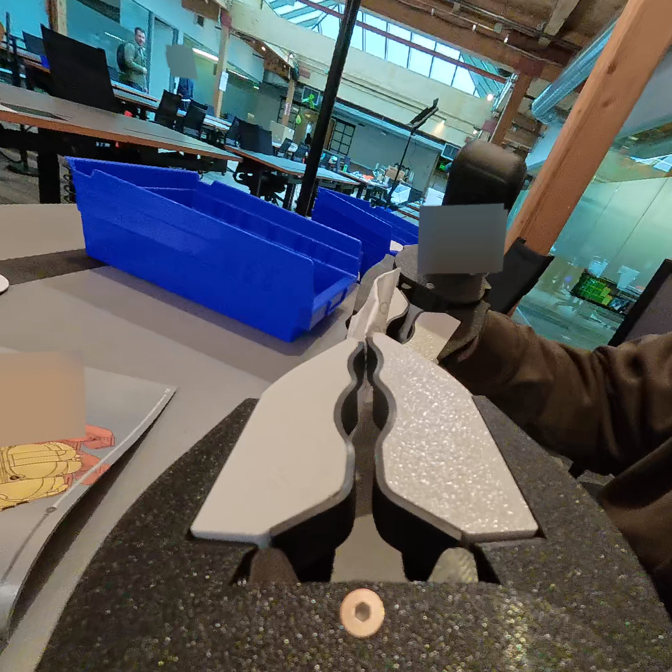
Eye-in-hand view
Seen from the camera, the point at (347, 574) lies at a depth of 7.8 inches.
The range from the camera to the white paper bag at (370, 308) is 7.2 inches.
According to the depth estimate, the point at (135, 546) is 2.4 inches from the camera.
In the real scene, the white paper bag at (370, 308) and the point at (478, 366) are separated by 8.6 inches, point to point.
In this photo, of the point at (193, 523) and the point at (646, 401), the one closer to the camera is the point at (193, 523).
